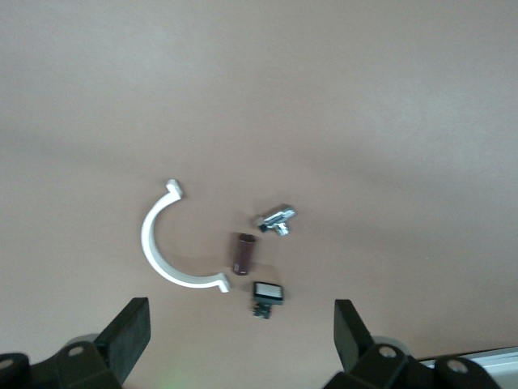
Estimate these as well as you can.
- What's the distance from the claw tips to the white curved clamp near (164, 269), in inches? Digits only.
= 14.6
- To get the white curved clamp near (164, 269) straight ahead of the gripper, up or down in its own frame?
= down
